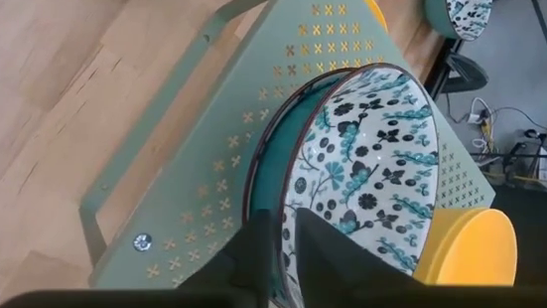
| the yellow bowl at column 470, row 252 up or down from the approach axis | down |
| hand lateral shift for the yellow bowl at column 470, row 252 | 14.1 cm right |
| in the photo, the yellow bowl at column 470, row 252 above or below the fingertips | below |
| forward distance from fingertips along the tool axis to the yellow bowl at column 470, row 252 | 9.4 cm |
